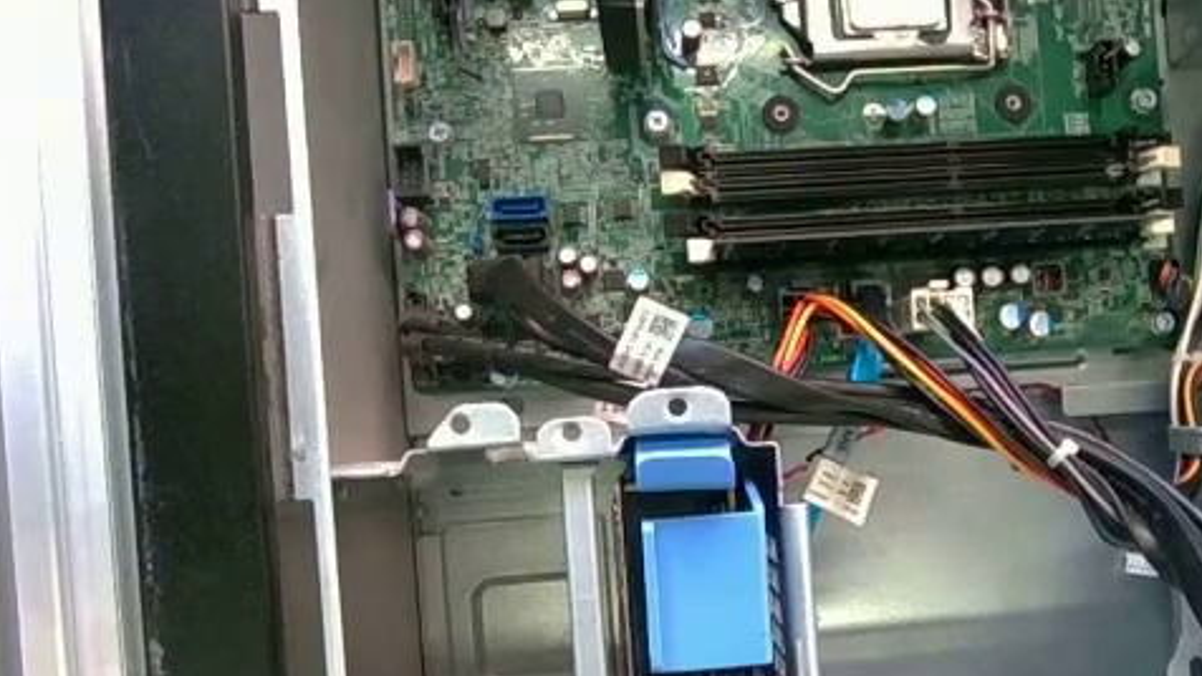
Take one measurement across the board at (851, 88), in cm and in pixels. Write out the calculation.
True span ≈ 24.4 cm
Opposite edges: (390, 88), (1160, 88)
Span in pixels = 1160 - 390 = 770 px
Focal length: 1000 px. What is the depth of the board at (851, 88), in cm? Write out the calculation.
Distance = focal length · true span / span in pixels = 1000 · 24.4 / 770 = 31.7 cm
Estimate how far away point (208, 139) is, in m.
0.147
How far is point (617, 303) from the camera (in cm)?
30.6
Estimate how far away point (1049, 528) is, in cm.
33.6
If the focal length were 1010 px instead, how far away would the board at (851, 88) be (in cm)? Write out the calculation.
Distance = focal length · true span / span in pixels = 1010 · 24.4 / 770 = 32.0 cm
